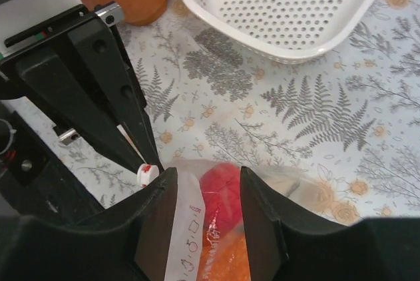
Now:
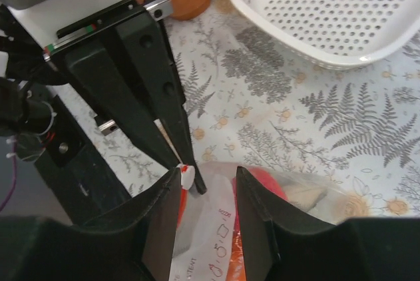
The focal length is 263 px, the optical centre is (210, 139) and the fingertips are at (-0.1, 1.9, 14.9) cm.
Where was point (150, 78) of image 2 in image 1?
[104, 82]
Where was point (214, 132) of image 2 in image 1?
[182, 134]
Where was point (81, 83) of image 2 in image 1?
[35, 92]
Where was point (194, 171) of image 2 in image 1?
[157, 170]
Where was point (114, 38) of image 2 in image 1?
[66, 44]
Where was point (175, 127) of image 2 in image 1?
[136, 129]
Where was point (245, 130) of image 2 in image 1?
[211, 129]
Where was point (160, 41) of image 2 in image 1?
[114, 45]
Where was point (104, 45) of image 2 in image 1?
[56, 52]
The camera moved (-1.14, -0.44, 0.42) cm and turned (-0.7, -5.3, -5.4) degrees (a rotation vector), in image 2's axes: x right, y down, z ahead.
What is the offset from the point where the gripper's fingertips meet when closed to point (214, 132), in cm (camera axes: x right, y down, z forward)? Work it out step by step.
Match in image 1: (182, 134)
Lens distortion: small
With the camera's turn undone = (182, 134) rotated by (0.7, 5.3, 5.4) degrees = (207, 129)
Disparity in x = 207 - 214 = -7 px, too small to triangulate
Depth ≈ 40.8 cm
Right of the camera = (x - centre x) * depth / focal length = (214 - 210) * 40.8 / 263 = 0.6 cm
Down from the camera = (y - centre y) * depth / focal length = (132 - 139) * 40.8 / 263 = -1.1 cm
Offset = (right, down, depth) - fingertips = (0.6, -1.1, 40.8) - (-0.1, 1.9, 14.9) = (0.7, -3.0, 25.9) cm
Between the fingers? no
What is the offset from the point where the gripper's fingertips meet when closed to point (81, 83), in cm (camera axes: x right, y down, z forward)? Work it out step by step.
Match in image 1: (35, 92)
Lens distortion: small
With the camera's turn undone = (35, 92) rotated by (0.7, 5.3, 5.4) degrees = (73, 77)
Disparity in x = 73 - 81 = -8 px, too small to triangulate
Depth ≈ 14.2 cm
Right of the camera = (x - centre x) * depth / focal length = (81 - 210) * 14.2 / 263 = -7.0 cm
Down from the camera = (y - centre y) * depth / focal length = (83 - 139) * 14.2 / 263 = -3.0 cm
Offset = (right, down, depth) - fingertips = (-7.0, -3.0, 14.2) - (-0.1, 1.9, 14.9) = (-6.9, -4.9, -0.7) cm
Between the fingers? no
